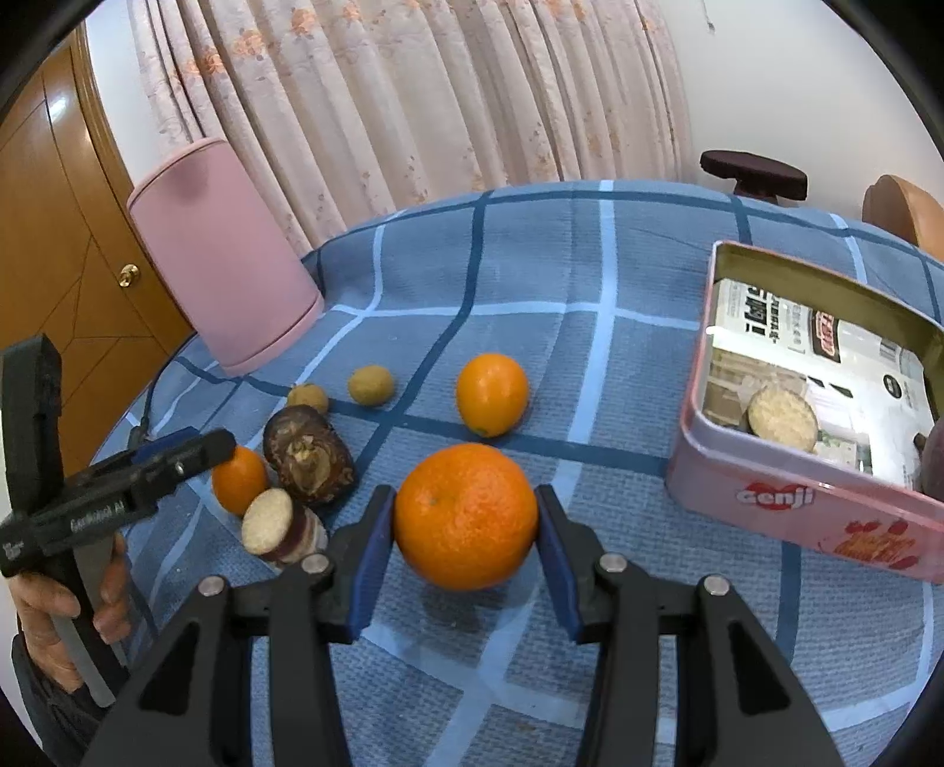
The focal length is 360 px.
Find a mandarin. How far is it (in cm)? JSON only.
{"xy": [466, 507], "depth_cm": 9.7}
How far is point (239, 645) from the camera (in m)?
0.055
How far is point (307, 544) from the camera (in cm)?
13.7
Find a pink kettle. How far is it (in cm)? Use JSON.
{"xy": [230, 270], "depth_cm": 25.9}
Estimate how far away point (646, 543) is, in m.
0.115
